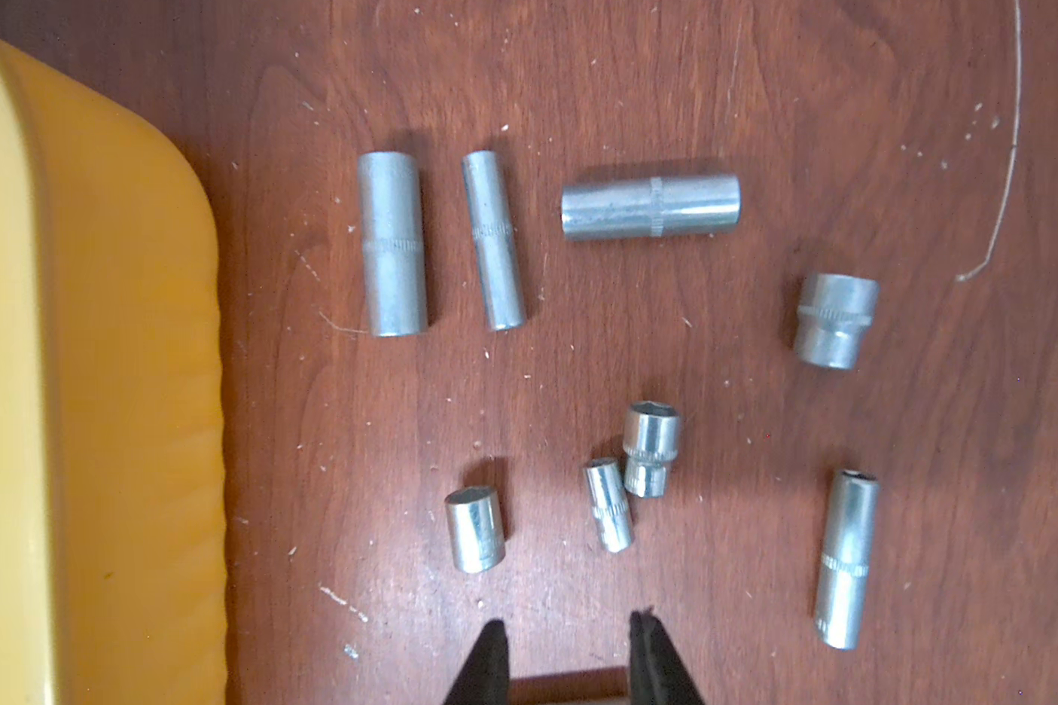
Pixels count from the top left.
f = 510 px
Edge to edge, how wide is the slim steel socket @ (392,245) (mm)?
16 mm

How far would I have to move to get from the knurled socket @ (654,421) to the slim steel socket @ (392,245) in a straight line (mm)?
85 mm

